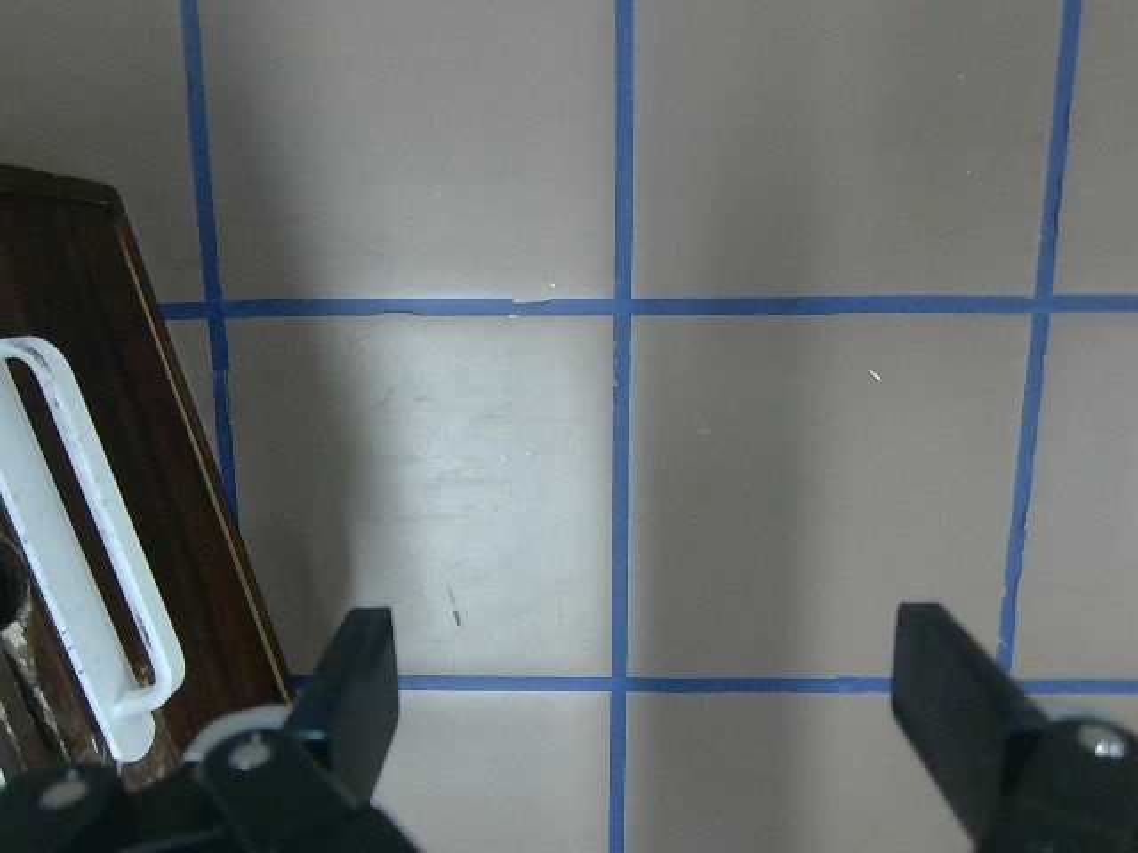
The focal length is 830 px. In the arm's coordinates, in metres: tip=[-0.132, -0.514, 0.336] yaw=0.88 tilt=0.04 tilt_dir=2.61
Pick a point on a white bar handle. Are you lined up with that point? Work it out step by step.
White bar handle: pixel (120, 702)
Going straight down, the gripper lands at: (619, 395)
Offset right in the image: about -0.213 m
Offset up in the image: about -0.107 m
Image right, in the arm's axes = (cos(yaw), sin(yaw)) = (cos(0.88), sin(0.88)) = (0.637, 0.771)
Image up, in the arm's axes = (-sin(yaw), cos(yaw)) = (-0.771, 0.637)
Move = offset right * image right + offset up * image up = -0.213 * (0.637, 0.771) + (-0.107) * (-0.771, 0.637) = (-0.053, -0.232) m
Target = tip + move = (-0.132, -0.514) + (-0.053, -0.232) = (-0.185, -0.746) m
Length of the move = sqrt((-0.053)^2 + (-0.232)^2) = 0.238 m
Lined up (within 0.02 m)? 0.238 >= 0.02, so no
